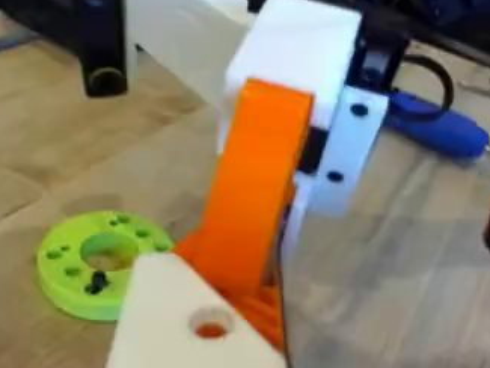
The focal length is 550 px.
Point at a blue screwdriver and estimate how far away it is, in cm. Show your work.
Position in the image: (448, 134)
Edges: (435, 151), (453, 111)
Apparent size = √((453 − 435)² + (151 − 111)²) = 44 px
True size ≈ 4.7 cm
Depth = focal length × true size ÷ apparent size = 550 × 4.7 ÷ 44 = 58.8 cm
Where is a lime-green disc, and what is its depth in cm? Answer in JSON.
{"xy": [97, 242], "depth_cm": 37.4}
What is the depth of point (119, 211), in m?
0.43
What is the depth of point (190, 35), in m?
0.26
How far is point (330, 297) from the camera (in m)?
0.40
